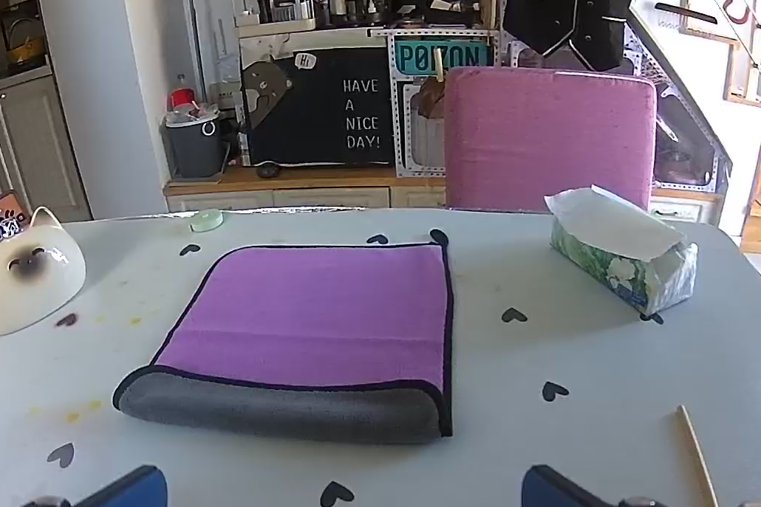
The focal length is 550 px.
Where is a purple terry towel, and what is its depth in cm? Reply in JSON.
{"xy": [326, 343], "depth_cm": 53.3}
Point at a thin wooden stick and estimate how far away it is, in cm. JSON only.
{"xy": [712, 499], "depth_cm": 34.1}
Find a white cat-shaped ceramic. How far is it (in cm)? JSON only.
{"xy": [18, 280], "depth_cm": 57.6}
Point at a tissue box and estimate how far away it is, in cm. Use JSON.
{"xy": [614, 240], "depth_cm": 54.1}
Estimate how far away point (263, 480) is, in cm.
41.3
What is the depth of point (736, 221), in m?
1.931
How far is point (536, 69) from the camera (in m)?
1.602
